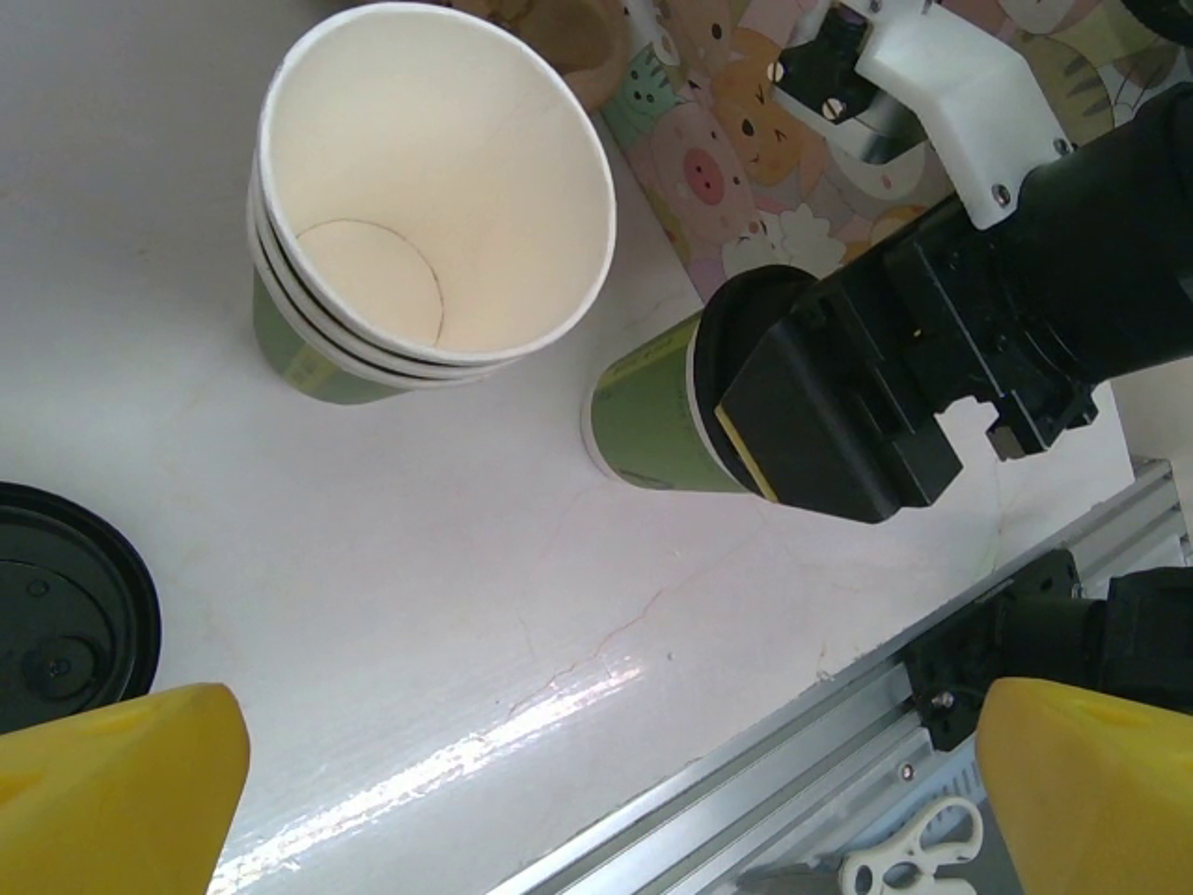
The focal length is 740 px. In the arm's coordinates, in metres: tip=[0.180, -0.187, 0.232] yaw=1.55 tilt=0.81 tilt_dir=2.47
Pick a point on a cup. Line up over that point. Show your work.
Cup: pixel (437, 185)
Where the gripper would land: (303, 625)
Gap right in the image ≈ 0.020 m
Gap up in the image ≈ 0.143 m
Image right, in the arm's axes = (cos(yaw), sin(yaw)) = (cos(1.55), sin(1.55)) = (0.021, 1.000)
Image up, in the arm's axes = (-sin(yaw), cos(yaw)) = (-1.000, 0.021)
Move = gap right * image right + gap up * image up = 0.020 * (0.021, 1.000) + 0.143 * (-1.000, 0.021) = (-0.143, 0.023) m
Target = tip + move = (0.180, -0.187) + (-0.143, 0.023) = (0.037, -0.164) m
Distance to move = sqrt((-0.143)^2 + 0.023^2) = 0.145 m
Lined up to begin with (within 0.02 m)? 0.145 >= 0.02, so no
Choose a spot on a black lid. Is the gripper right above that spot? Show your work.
Black lid: pixel (81, 619)
Where the gripper would land: (303, 625)
Gap right in the image ≈ -0.068 m
Gap up in the image ≈ 0.007 m
Image right, in the arm's axes = (cos(yaw), sin(yaw)) = (cos(1.55), sin(1.55)) = (0.021, 1.000)
Image up, in the arm's axes = (-sin(yaw), cos(yaw)) = (-1.000, 0.021)
Move = gap right * image right + gap up * image up = -0.068 * (0.021, 1.000) + 0.007 * (-1.000, 0.021) = (-0.008, -0.068) m
Target = tip + move = (0.180, -0.187) + (-0.008, -0.068) = (0.172, -0.255) m
Distance to move = sqrt((-0.008)^2 + (-0.068)^2) = 0.068 m
Lined up (within 0.02 m)? 0.068 >= 0.02, so no
